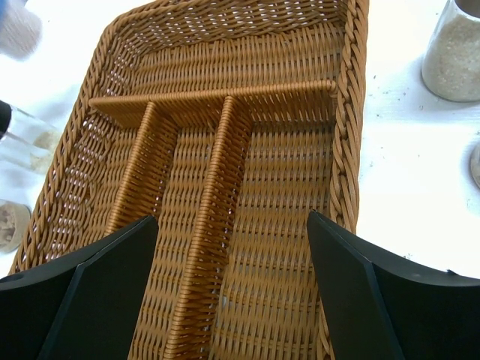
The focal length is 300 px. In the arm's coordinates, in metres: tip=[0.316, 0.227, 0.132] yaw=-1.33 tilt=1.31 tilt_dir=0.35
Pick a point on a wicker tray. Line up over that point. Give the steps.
Wicker tray: pixel (154, 134)
Spot straight below the gripper: (285, 253)
Gap right in the picture ≈ -0.109 m
Gap up in the picture ≈ 0.115 m
Picture right, in the arm's axes = (cos(yaw), sin(yaw)) = (cos(-1.33), sin(-1.33)) = (0.238, -0.971)
Picture up, in the arm's axes = (-sin(yaw), cos(yaw)) = (0.971, 0.238)
Move = gap right × picture right + gap up × picture up = -0.109 × (0.238, -0.971) + 0.115 × (0.971, 0.238) = (0.086, 0.133) m
New position = tip + move = (0.316, 0.227) + (0.086, 0.133) = (0.402, 0.360) m
Distance to move = √(0.086² + 0.133²) = 0.158 m
Lined up already (within 0.02 m)? 0.158 ≥ 0.02, so no
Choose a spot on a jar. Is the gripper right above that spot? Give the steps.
Jar: pixel (13, 214)
Spot straight below the gripper: (285, 253)
Gap right in the picture ≈ -0.334 m
Gap up in the picture ≈ 0.072 m
Picture right, in the arm's axes = (cos(yaw), sin(yaw)) = (cos(-1.33), sin(-1.33)) = (0.238, -0.971)
Picture up, in the arm's axes = (-sin(yaw), cos(yaw)) = (0.971, 0.238)
Move = gap right × picture right + gap up × picture up = -0.334 × (0.238, -0.971) + 0.072 × (0.971, 0.238) = (-0.010, 0.341) m
New position = tip + move = (0.316, 0.227) + (-0.010, 0.341) = (0.306, 0.568) m
Distance to move = √((-0.010)² + 0.341²) = 0.341 m
Lined up (within 0.02 m)? 0.341 ≥ 0.02, so no
